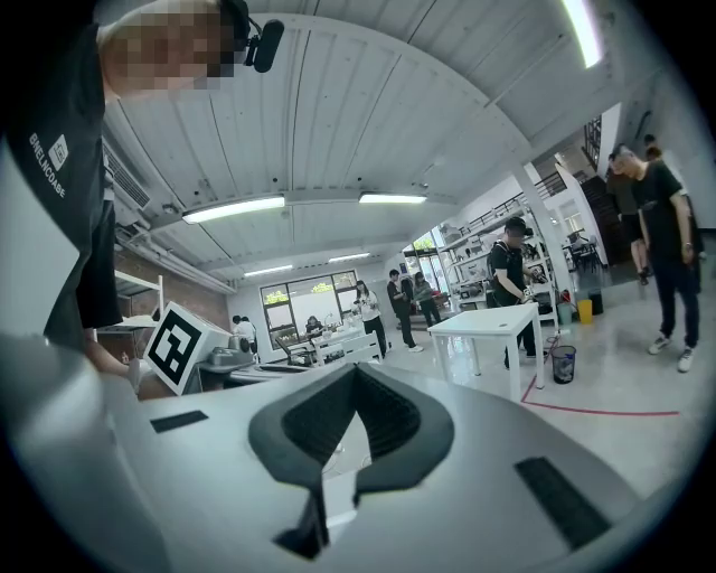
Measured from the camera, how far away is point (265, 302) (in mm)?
4676

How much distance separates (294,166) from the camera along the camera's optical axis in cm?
172.3

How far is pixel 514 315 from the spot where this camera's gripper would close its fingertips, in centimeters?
145.6

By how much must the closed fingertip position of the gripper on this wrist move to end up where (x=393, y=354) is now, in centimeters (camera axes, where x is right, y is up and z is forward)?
(69.4, -139.7, 321.4)

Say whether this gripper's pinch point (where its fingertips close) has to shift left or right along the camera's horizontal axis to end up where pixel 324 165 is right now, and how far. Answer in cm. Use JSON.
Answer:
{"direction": "left", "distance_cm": 42.7}

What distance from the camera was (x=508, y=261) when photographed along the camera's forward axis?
127.6cm

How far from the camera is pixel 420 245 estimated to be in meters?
6.037

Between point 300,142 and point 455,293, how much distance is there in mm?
3979

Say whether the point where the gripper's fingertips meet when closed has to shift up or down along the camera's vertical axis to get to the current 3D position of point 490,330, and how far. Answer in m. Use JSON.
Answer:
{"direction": "down", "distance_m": 0.253}

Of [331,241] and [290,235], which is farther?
[331,241]

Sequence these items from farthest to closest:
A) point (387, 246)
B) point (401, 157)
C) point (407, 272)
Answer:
point (407, 272), point (387, 246), point (401, 157)

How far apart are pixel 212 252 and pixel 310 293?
288.5 cm

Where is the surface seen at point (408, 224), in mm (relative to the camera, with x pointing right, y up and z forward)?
(1310, 1596, 4309)

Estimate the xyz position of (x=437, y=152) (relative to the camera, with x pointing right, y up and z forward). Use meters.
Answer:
(1.098, 1.848, 1.914)

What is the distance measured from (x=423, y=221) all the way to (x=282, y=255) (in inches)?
145.69

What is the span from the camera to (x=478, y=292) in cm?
320.6

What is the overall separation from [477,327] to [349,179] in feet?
7.736

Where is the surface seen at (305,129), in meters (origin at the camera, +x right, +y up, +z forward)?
(-0.536, 1.539, 1.297)

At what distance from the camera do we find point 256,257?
138.87 inches

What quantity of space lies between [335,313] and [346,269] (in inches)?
57.43

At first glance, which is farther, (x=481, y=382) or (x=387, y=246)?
(x=387, y=246)

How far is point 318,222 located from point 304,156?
5.122ft

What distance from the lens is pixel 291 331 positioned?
4840 mm

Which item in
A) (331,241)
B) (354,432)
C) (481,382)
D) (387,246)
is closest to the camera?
(354,432)

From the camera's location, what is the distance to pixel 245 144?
1.223m

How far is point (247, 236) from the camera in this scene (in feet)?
9.303

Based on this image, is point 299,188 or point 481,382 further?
point 299,188
